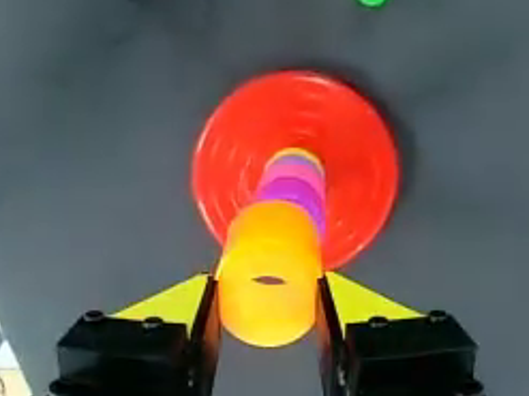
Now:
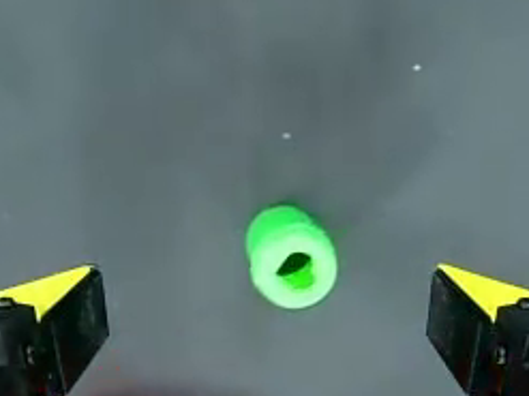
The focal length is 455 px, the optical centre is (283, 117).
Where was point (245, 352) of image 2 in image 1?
[358, 44]
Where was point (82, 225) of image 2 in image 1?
out of view
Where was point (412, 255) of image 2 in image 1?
[432, 6]
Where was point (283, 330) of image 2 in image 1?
[375, 34]
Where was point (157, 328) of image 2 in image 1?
[318, 32]
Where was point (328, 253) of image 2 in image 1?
out of view
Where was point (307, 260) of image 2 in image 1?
out of view
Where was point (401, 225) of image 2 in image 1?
out of view
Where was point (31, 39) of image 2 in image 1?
out of view
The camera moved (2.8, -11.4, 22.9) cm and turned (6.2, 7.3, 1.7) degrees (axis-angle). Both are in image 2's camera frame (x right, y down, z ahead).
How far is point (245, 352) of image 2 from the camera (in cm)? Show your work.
In image 1: (358, 44)
Lens distortion: too large to triangulate
Depth by eye: about 16.0 cm
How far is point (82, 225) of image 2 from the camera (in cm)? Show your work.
In image 1: out of view, so can't triangulate
Depth by eye: about 16.1 cm
